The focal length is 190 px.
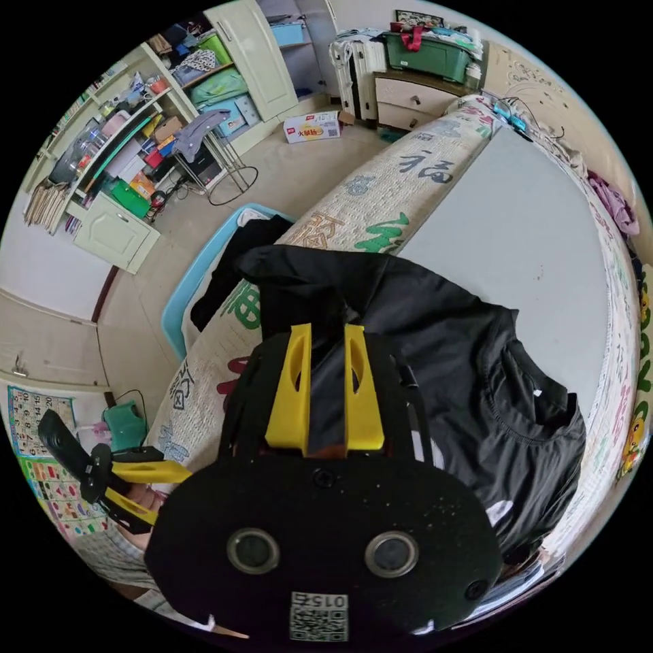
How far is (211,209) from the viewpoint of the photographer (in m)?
1.186

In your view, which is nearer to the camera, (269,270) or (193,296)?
(269,270)

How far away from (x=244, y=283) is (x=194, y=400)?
0.220 m

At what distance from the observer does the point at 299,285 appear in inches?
9.87

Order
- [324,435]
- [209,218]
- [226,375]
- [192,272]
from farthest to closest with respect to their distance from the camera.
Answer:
[209,218], [192,272], [226,375], [324,435]

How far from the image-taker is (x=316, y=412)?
19.8cm

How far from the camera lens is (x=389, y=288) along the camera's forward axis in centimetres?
21.0

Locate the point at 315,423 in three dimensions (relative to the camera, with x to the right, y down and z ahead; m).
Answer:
(-0.009, 0.100, 0.196)

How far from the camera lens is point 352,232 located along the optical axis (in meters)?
0.292

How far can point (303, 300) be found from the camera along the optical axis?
0.245 metres

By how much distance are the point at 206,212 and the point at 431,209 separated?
162.8cm

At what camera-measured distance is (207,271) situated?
2.188 feet

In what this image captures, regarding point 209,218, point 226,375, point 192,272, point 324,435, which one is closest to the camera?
point 324,435

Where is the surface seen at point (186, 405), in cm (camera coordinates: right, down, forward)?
(-24.2, 12.9, 27.5)

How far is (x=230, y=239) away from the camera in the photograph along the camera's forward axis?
618mm

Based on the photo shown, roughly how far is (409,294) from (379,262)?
58 millimetres

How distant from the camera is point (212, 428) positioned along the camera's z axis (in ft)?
0.828

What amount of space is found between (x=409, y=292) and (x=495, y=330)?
0.377ft

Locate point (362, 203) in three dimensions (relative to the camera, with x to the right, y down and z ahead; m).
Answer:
(0.071, -0.231, 0.302)

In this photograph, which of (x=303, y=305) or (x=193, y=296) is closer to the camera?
(x=303, y=305)

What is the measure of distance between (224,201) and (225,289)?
113.8 centimetres

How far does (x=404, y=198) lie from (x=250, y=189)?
1364 mm

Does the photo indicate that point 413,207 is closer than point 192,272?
Yes
